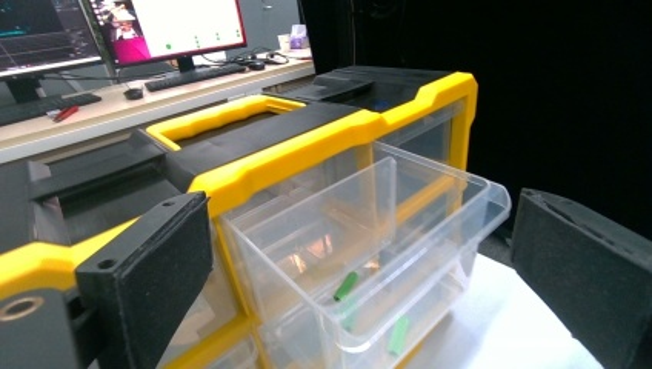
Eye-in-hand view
(1) Give a pixel on the organizer, and its distance along the optical axis in centimeters.
Solution: 269,165, 18.4 cm
(2) camera to point 128,160 distance pls
Solution: 20.0 cm
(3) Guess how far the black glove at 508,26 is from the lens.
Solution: I can't spot any black glove.
